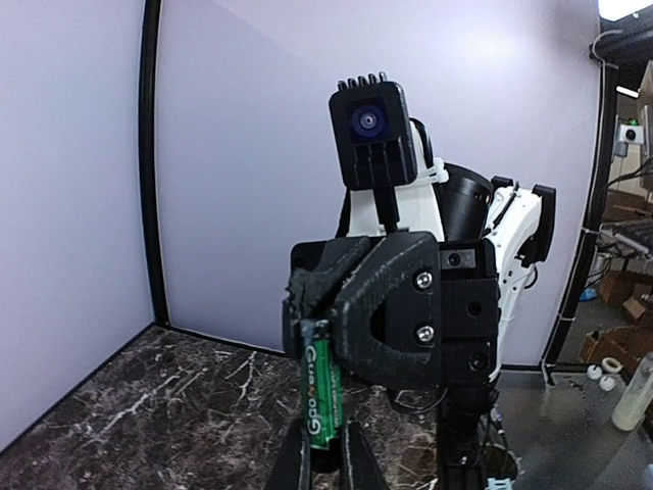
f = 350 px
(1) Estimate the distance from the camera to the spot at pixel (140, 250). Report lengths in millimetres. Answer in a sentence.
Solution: That's 823 mm.
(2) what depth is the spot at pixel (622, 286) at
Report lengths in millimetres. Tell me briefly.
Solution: Roughly 2431 mm.
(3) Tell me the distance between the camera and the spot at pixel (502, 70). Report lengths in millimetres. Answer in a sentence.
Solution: The depth is 548 mm.
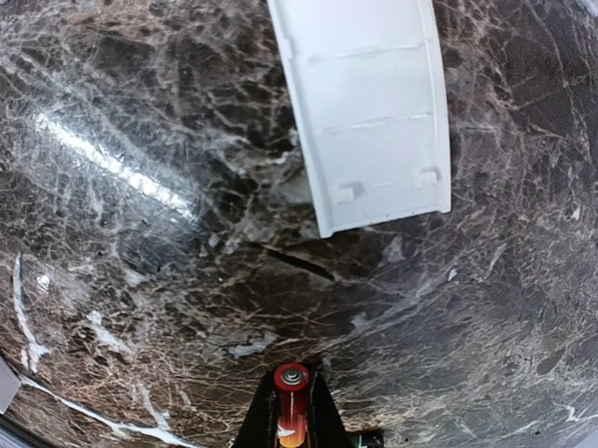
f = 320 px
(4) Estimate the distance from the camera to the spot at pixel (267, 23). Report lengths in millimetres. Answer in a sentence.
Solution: That's 50 mm.
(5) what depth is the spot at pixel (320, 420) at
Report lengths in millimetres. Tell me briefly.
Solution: Roughly 67 mm.
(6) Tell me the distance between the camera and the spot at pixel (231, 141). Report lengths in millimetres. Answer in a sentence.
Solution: The depth is 60 mm.
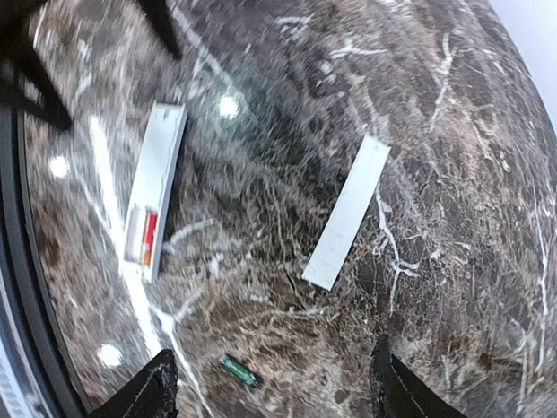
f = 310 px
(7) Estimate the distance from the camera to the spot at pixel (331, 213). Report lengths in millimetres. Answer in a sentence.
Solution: That's 275 mm.
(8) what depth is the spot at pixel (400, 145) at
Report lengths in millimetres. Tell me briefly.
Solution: Roughly 294 mm.
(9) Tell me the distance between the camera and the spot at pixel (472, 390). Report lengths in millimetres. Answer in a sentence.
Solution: The depth is 273 mm.
